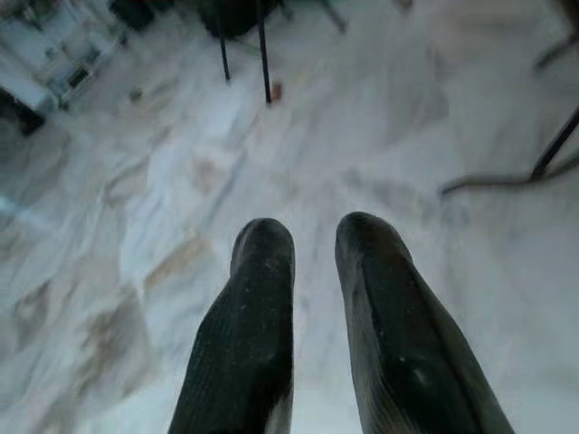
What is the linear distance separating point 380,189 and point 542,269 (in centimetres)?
41.0

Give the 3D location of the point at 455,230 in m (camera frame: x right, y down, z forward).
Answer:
(0.374, 0.036, 0.837)

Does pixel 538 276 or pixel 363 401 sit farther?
pixel 538 276

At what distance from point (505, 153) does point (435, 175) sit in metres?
0.163

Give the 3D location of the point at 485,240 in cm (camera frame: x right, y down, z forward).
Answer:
(42.8, 5.9, 80.6)

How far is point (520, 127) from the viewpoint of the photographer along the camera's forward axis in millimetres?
867

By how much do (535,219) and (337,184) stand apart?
49.6 centimetres

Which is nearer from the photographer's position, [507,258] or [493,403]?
[493,403]

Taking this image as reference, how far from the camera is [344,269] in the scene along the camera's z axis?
3.67 inches

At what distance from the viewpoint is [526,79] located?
36.49 inches

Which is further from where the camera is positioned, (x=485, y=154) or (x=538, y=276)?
(x=485, y=154)

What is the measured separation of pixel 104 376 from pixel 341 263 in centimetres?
130.6

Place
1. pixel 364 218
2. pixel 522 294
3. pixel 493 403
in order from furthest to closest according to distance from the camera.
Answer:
pixel 522 294
pixel 364 218
pixel 493 403

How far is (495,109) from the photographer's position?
0.926m

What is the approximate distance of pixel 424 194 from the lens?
0.908 metres

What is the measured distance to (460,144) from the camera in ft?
3.048

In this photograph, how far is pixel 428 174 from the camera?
931 mm

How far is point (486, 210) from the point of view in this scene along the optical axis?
829mm

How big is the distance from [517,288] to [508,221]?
15.1 cm

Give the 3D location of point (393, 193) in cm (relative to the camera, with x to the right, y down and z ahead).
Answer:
(26.3, -5.4, 95.1)

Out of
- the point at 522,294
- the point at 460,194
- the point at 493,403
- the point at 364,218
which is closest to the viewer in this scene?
the point at 493,403

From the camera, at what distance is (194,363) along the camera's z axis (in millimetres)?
60

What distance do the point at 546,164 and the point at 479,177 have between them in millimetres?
134
